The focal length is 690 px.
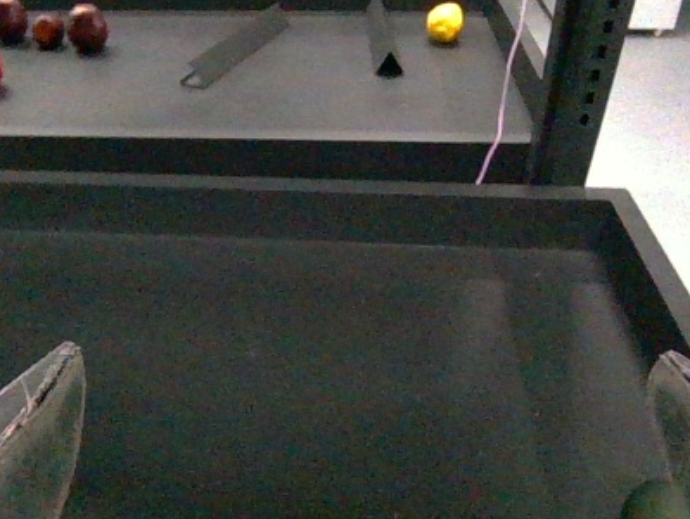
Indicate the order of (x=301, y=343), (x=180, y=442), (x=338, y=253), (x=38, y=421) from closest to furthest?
(x=38, y=421)
(x=180, y=442)
(x=301, y=343)
(x=338, y=253)

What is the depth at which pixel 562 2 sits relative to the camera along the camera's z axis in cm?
69.9

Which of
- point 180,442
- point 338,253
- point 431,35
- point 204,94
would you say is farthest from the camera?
point 431,35

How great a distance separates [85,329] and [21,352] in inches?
2.42

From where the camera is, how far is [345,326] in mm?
685

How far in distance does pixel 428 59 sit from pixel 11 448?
1.203m

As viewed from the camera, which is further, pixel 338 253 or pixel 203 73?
pixel 203 73

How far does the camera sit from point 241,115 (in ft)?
3.369

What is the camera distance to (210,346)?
25.92 inches

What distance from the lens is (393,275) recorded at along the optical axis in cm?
74.7

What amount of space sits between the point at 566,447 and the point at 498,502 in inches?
3.26

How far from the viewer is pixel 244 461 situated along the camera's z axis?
557 millimetres

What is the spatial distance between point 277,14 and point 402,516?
3.582 ft

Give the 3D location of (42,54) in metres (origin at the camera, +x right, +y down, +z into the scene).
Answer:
(-0.561, -0.380, 1.225)

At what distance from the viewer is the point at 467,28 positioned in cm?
134.5

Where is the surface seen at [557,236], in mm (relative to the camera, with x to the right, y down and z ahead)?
(237, -27, 784)

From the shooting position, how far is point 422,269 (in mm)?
759

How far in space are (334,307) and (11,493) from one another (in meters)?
0.631

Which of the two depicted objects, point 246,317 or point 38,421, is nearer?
point 38,421

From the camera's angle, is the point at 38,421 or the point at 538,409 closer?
the point at 38,421

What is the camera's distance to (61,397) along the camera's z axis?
0.290 ft

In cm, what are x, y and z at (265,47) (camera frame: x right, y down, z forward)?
(-14.8, -39.4, 125.4)

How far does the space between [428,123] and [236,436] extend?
22.96 inches
